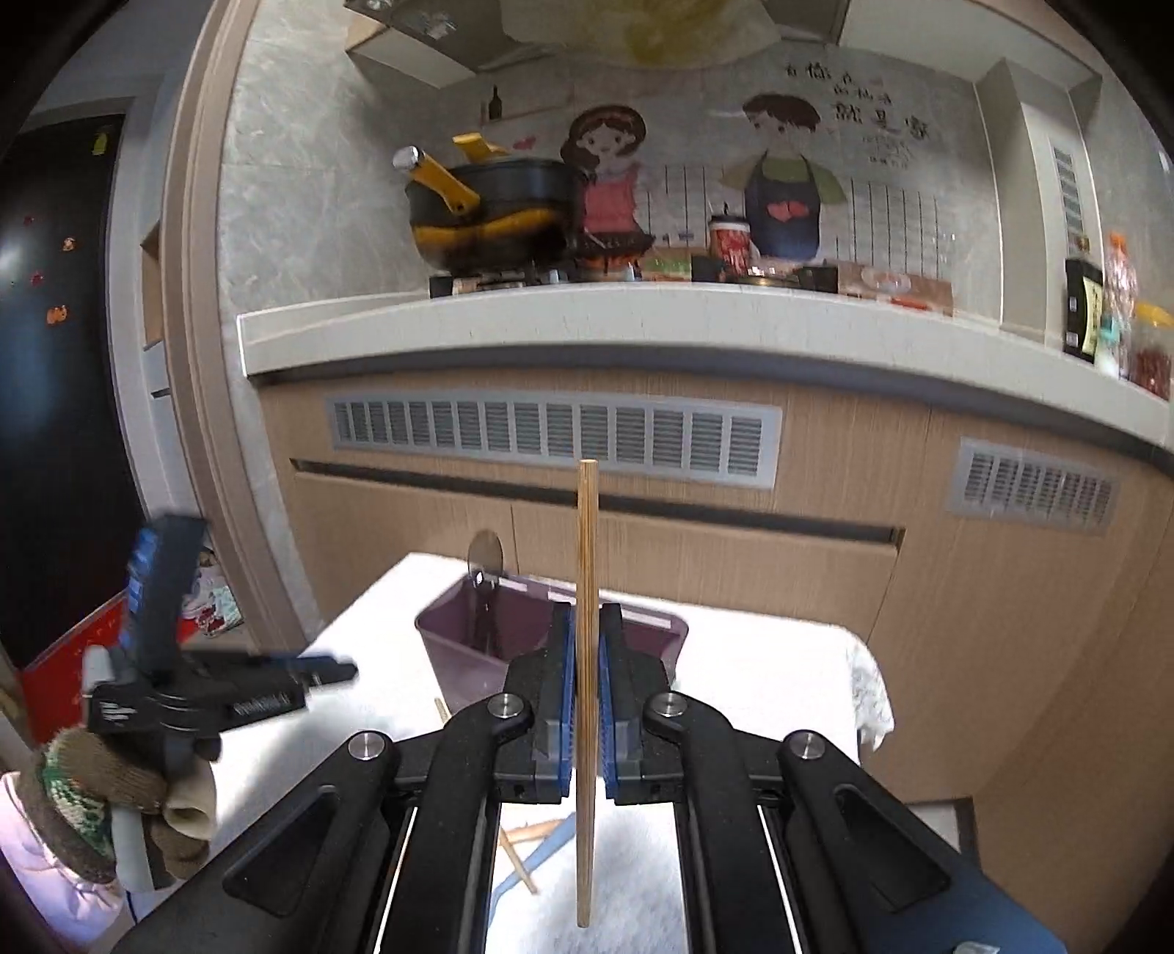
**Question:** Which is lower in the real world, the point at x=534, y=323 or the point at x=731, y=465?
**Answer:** the point at x=731, y=465

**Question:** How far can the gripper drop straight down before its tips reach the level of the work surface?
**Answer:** 23.0 centimetres

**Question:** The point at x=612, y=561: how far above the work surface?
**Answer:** 3.6 centimetres

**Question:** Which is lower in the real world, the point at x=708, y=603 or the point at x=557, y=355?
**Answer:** the point at x=708, y=603

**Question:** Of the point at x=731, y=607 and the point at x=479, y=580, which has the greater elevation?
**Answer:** the point at x=479, y=580

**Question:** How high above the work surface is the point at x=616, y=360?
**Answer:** 26.1 centimetres

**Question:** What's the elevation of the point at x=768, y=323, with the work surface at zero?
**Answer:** 30.5 centimetres

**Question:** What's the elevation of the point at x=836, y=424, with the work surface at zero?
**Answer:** 21.8 centimetres

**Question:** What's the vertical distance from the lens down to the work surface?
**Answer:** 31.8 centimetres

